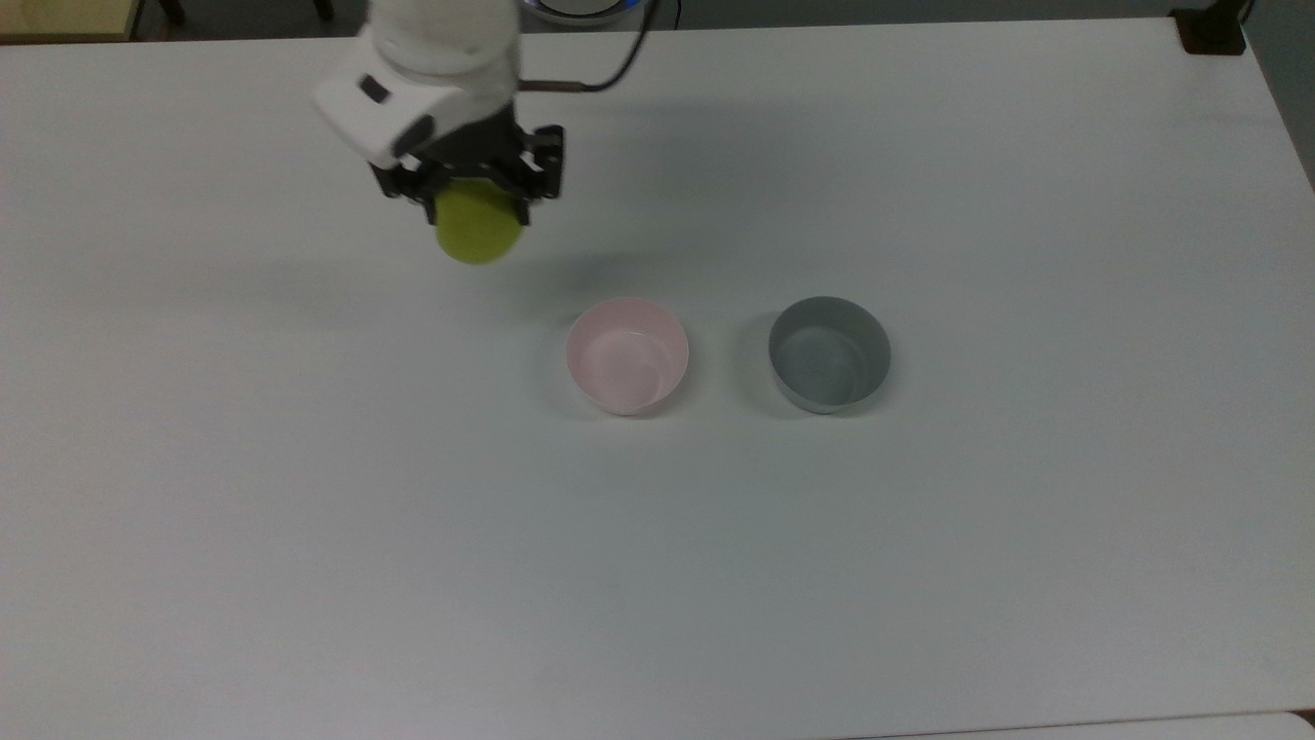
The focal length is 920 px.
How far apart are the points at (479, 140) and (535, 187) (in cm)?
10.3
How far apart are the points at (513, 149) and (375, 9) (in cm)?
16.6
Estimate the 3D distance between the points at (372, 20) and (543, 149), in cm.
16.9
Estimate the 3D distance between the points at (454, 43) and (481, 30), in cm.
1.7
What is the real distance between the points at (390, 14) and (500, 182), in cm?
19.8
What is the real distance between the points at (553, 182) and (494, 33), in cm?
17.5
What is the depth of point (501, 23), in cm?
53.5
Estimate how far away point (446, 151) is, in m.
0.616
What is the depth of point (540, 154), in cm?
67.7
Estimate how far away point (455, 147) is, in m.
0.611
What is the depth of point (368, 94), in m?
0.546
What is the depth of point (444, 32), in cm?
50.9
